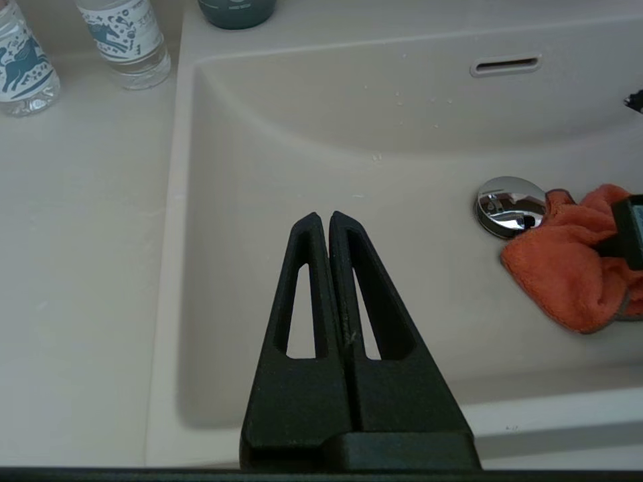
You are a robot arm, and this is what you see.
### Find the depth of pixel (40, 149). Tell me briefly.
The depth of pixel (40, 149) is 0.403 meters.

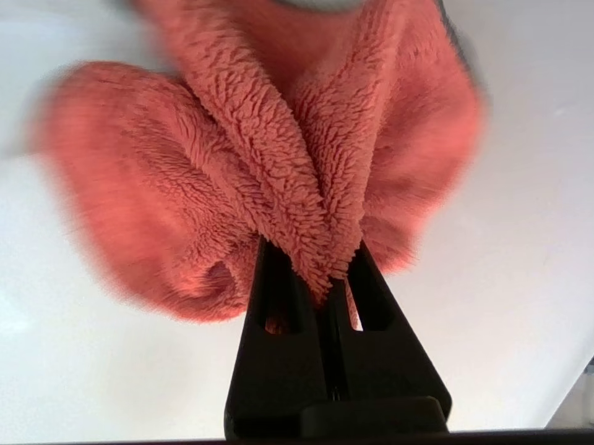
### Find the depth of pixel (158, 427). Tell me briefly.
The depth of pixel (158, 427) is 0.208 meters.

